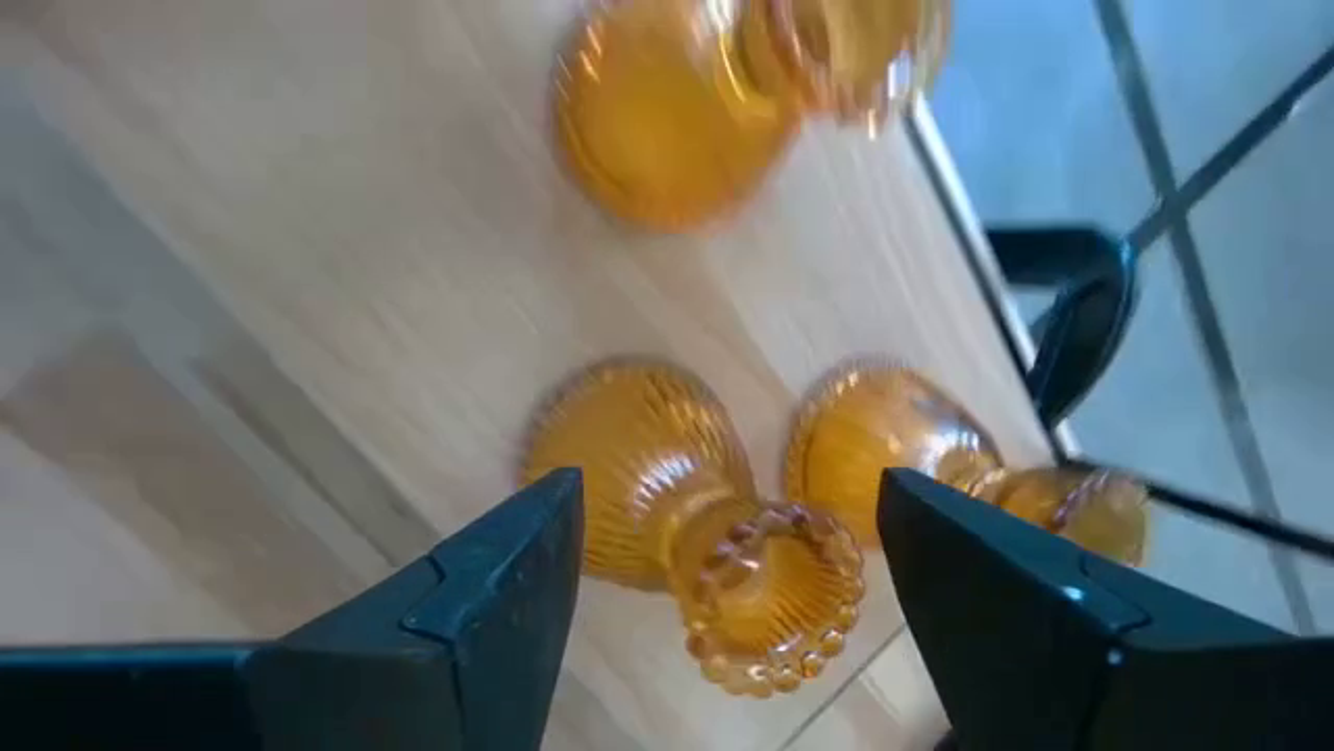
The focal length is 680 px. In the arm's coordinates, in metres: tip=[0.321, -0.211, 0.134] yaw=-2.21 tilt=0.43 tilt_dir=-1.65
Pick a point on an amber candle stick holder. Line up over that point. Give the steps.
Amber candle stick holder: pixel (753, 560)
Spot straight below the gripper: (614, 411)
Gap right in the picture ≈ 0.010 m
Gap up in the picture ≈ -0.019 m
Picture right, in the arm's axes = (cos(yaw), sin(yaw)) = (cos(-2.21), sin(-2.21)) = (-0.597, -0.803)
Picture up, in the arm's axes = (-sin(yaw), cos(yaw)) = (0.803, -0.597)
Move = gap right × picture right + gap up × picture up = 0.010 × (-0.597, -0.803) + (-0.019) × (0.803, -0.597) = (-0.021, 0.003) m
Target = tip + move = (0.321, -0.211) + (-0.021, 0.003) = (0.300, -0.208) m
Distance to move = √((-0.021)² + 0.003²) = 0.021 m
Lined up before moving (within 0.02 m)? 0.021 ≥ 0.02, so no
